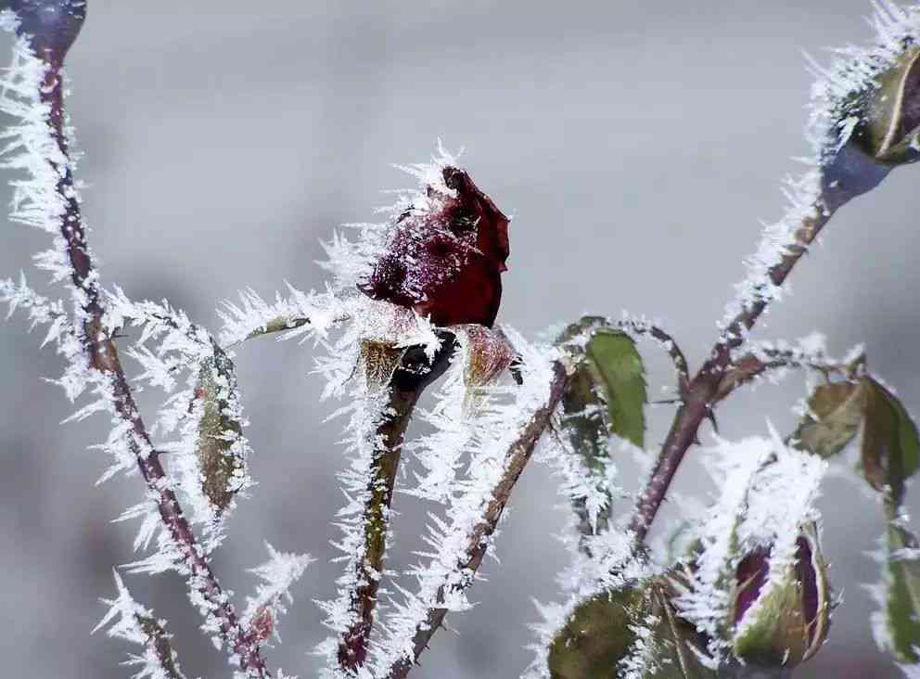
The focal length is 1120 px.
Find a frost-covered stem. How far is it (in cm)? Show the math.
Position in the image: (716, 375)
Opposite edges: (630, 528), (822, 197)
Apparent size = √((822 − 630)² + (528 − 197)²) = 383 px
Physical size ≈ 6.0 cm
Distance = focal length × physical size / apparent size = 1120 × 6.0 / 383 = 17.5 cm
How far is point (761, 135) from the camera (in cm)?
21.8
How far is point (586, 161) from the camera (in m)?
0.232
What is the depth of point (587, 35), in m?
0.227
